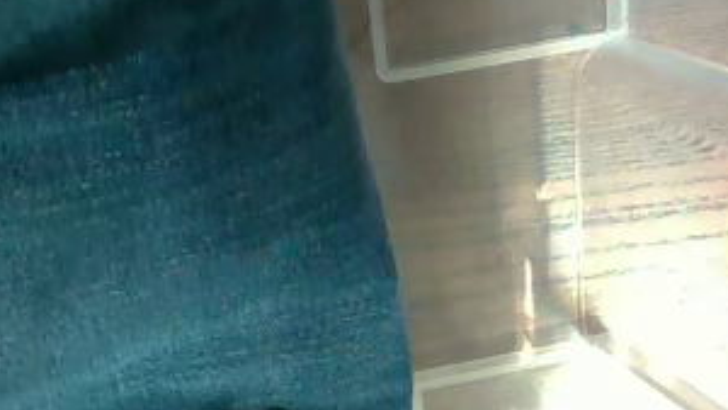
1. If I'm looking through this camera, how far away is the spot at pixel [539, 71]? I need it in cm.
approximately 25 centimetres
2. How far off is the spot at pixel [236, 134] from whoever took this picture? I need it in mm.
approximately 164 millimetres
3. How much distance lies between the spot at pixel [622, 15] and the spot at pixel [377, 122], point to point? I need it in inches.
approximately 3 inches
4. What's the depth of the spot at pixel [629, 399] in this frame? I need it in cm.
approximately 30 centimetres
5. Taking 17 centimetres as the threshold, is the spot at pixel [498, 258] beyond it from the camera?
yes
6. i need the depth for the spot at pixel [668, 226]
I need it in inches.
approximately 11 inches
